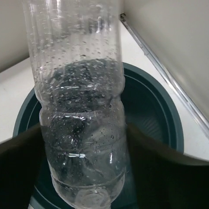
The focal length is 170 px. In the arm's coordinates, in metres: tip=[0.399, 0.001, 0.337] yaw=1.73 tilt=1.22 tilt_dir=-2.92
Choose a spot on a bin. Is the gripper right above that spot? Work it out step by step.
Bin: pixel (162, 113)
Going straight down, the gripper lands at: (85, 126)
Offset right in the image ≈ 0.086 m
Offset up in the image ≈ 0.034 m
Image right, in the arm's axes = (cos(yaw), sin(yaw)) = (cos(1.73), sin(1.73)) = (-0.159, 0.987)
Image up, in the arm's axes = (-sin(yaw), cos(yaw)) = (-0.987, -0.159)
Move = offset right · image right + offset up · image up = 0.086 · (-0.159, 0.987) + 0.034 · (-0.987, -0.159) = (-0.047, 0.079) m
Target = tip + move = (0.399, 0.001) + (-0.047, 0.079) = (0.352, 0.080) m
Length of the move = √((-0.047)² + 0.079²) = 0.092 m
Lined up (within 0.02 m)? 0.092 ≥ 0.02, so no
